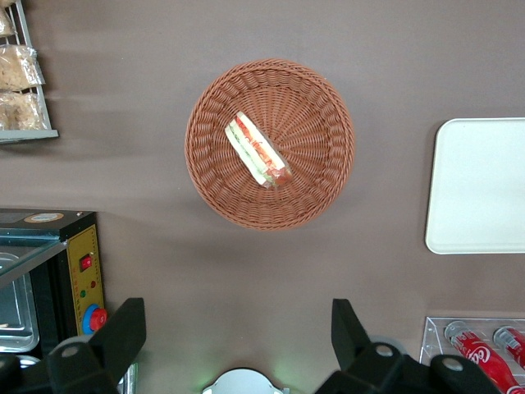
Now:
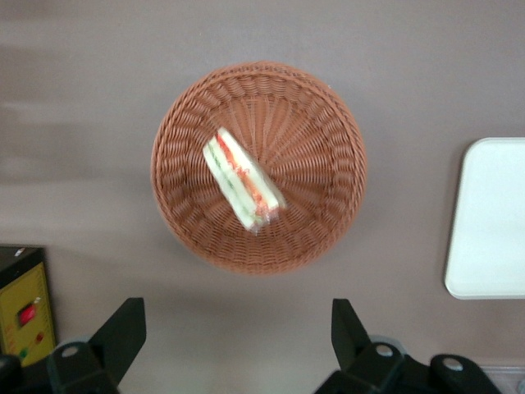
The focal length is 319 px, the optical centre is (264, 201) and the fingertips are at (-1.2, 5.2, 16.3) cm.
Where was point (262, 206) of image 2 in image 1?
[272, 168]
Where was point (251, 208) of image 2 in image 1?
[263, 170]
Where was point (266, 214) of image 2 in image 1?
[275, 174]
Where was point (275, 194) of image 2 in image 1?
[282, 161]
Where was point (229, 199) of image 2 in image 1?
[246, 165]
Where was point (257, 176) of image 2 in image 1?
[268, 146]
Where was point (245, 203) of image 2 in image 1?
[259, 166]
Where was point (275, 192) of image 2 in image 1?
[282, 160]
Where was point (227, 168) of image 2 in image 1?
[245, 141]
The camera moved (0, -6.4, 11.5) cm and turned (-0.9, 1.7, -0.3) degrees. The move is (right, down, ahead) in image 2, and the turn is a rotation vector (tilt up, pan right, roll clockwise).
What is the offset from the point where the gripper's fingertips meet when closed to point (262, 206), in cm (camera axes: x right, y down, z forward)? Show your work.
In image 1: (272, 168)
Lens distortion: small
With the camera's turn undone = (272, 168) rotated by (0.9, -1.7, 0.3) degrees = (263, 163)
Parallax in y = 163 − 206 = -43 px
Pixels from centre = 163 − 201 = -38 px
Depth = (focal length × move down − pixels from centre × move ahead) ÷ parallax = (319 × (-6.4) − (-38) × 11.5) ÷ (-43) = (-2041.6 − (-437)) ÷ (-43) = -1604.6 ÷ (-43) = 37.3 cm
Right of the camera = (x − centre x) × depth ÷ focal length = (262 − 264) × 37.3 ÷ 319 = -0.2 cm
Down from the camera = (y − centre y) × depth ÷ focal length = (206 − 201) × 37.3 ÷ 319 = 0.6 cm
Offset = (right, down, depth) − fingertips = (-0.2, 0.6, 37.3) − (-1.2, 5.2, 16.3) = (1.0, -4.6, 21.0) cm
Between the fingers? no
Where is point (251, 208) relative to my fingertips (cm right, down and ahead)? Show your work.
In image 1: (263, 170)
Lens distortion: small
With the camera's turn undone = (263, 170) rotated by (0.9, -1.7, 0.3) degrees = (254, 165)
Parallax in y = 165 − 208 = -43 px
Pixels from centre = 165 − 201 = -36 px
Depth = (focal length × move down − pixels from centre × move ahead) ÷ parallax = (319 × (-6.4) − (-36) × 11.5) ÷ (-43) = (-2041.6 − (-414)) ÷ (-43) = -1627.6 ÷ (-43) = 37.9 cm
Right of the camera = (x − centre x) × depth ÷ focal length = (251 − 264) × 37.9 ÷ 319 = -1.5 cm
Down from the camera = (y − centre y) × depth ÷ focal length = (208 − 201) × 37.9 ÷ 319 = 0.8 cm
Offset = (right, down, depth) − fingertips = (-1.5, 0.8, 37.9) − (-1.2, 5.2, 16.3) = (-0.3, -4.4, 21.6) cm
Between the fingers? no
